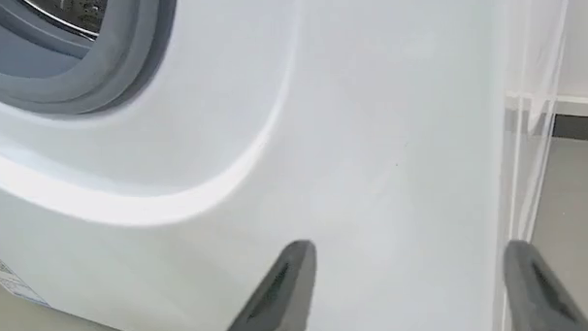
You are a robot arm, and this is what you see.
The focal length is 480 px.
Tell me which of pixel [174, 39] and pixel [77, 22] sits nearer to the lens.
pixel [174, 39]
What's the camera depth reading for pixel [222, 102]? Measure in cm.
27.7cm
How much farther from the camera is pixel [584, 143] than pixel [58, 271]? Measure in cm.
14.8cm
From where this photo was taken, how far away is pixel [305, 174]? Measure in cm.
25.1cm
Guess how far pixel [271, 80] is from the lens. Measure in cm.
24.6cm
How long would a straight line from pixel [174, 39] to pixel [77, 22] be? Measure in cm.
23.3cm
